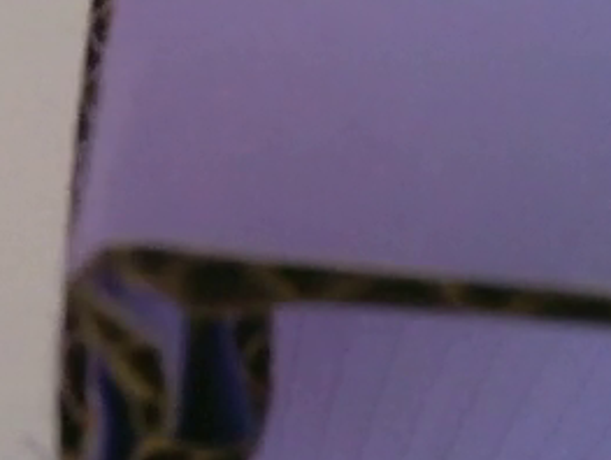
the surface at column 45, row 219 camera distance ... 23.0 cm
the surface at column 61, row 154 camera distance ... 23.9 cm
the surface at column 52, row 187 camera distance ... 23.4 cm
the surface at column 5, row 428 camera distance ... 20.6 cm
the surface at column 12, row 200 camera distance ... 22.7 cm
